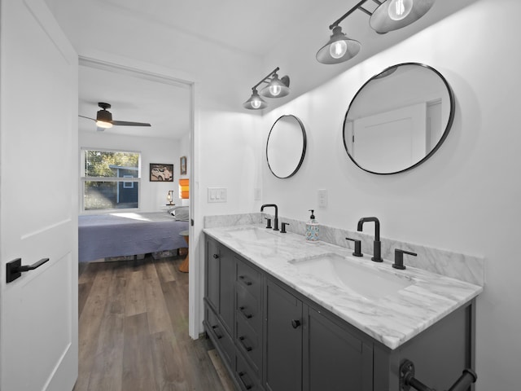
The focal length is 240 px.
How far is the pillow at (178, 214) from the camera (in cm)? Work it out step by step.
Endpoints: (167, 212), (189, 212)
Physical size ≈ 37.3 cm
Apparent size = 189 − 167 = 22 px
Depth = focal length × physical size / apparent size = 240 × 37.3 / 22 = 406.9 cm
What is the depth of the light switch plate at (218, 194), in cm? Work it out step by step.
Endpoints: (207, 195), (227, 195)
Physical size ≈ 17.1 cm
Apparent size = 227 − 207 = 20 px
Depth = focal length × physical size / apparent size = 240 × 17.1 / 20 = 205.2 cm
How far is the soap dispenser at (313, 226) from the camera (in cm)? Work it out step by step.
Endpoints: (313, 209), (312, 241)
Physical size ≈ 20.6 cm
Apparent size = √((313 − 312)² + (241 − 209)²) = 32 px
Depth = focal length × physical size / apparent size = 240 × 20.6 / 32 = 154.5 cm
